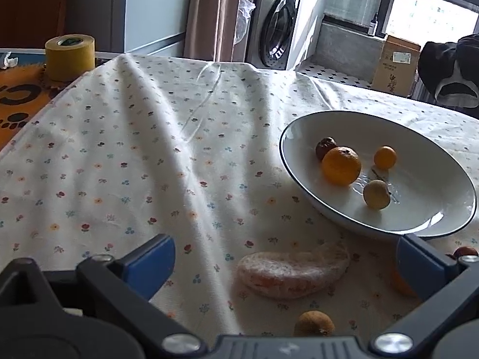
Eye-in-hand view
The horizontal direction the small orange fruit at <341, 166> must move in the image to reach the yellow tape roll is left.
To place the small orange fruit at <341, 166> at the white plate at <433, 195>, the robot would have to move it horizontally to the right in the image.
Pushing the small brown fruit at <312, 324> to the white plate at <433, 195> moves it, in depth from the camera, farther
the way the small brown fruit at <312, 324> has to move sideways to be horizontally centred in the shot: left.
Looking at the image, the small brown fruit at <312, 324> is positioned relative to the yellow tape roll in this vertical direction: down.
